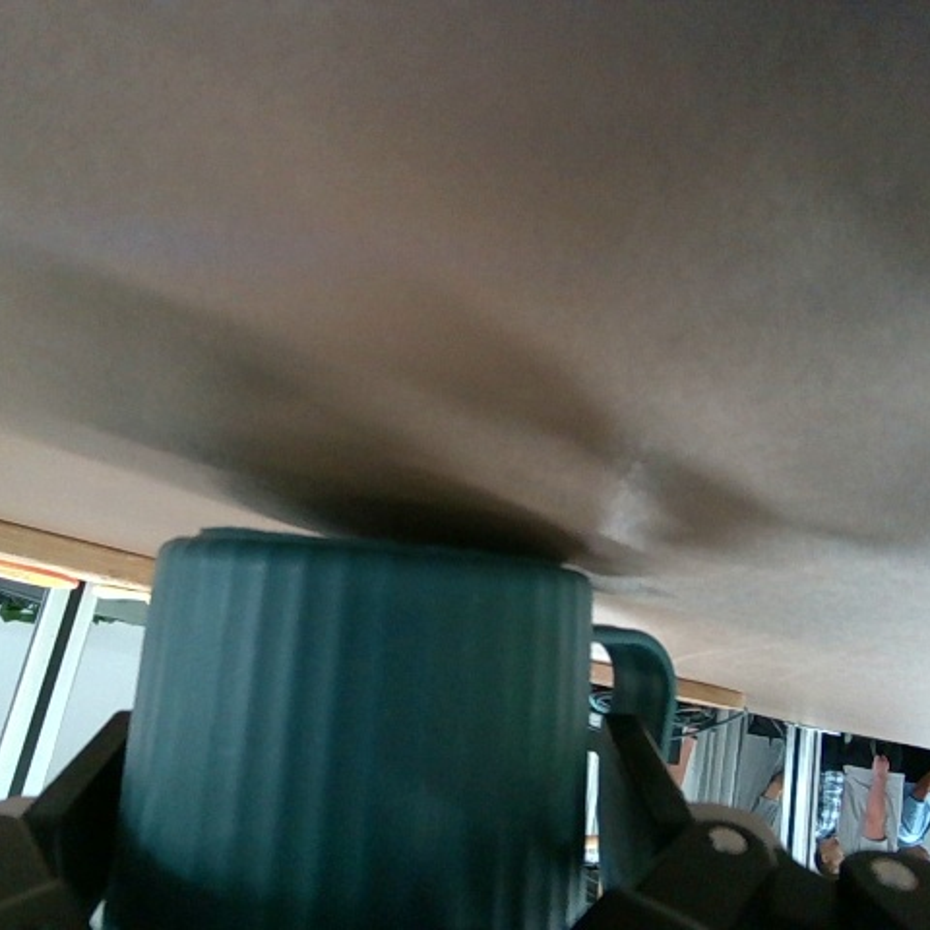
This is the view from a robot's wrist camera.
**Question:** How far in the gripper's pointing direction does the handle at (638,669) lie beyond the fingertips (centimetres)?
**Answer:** About 0.8 centimeters.

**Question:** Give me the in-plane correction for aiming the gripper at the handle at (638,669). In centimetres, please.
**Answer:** Right 5.9 centimeters, then up 1.7 centimeters.

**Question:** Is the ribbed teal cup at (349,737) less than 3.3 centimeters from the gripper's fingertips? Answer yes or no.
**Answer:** No.

